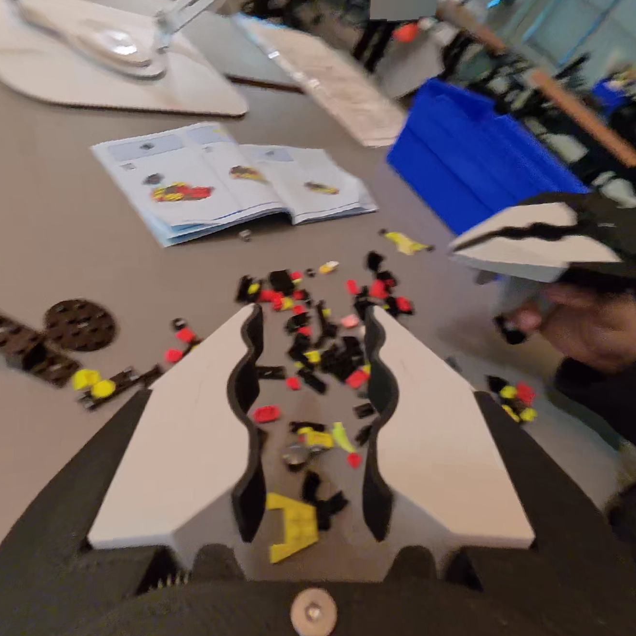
Seen from the camera, the scattered bricks located at 318,352 lie at a depth of 27.0 centimeters.
In this image, the depth of the point at 440,517 is roughly 6.3 centimeters.
In the real scene, the point at 192,169 and the scattered bricks located at 318,352 are separated by 17.3 centimeters, point to point.
Relative to the camera, the point at 277,542 sits at a depth of 17.9 centimeters.
The z-distance from the camera to the point at 123,412 is 8.6 centimeters.
The distance between the camera and the point at 96,142 comes out to 30.0 centimeters.
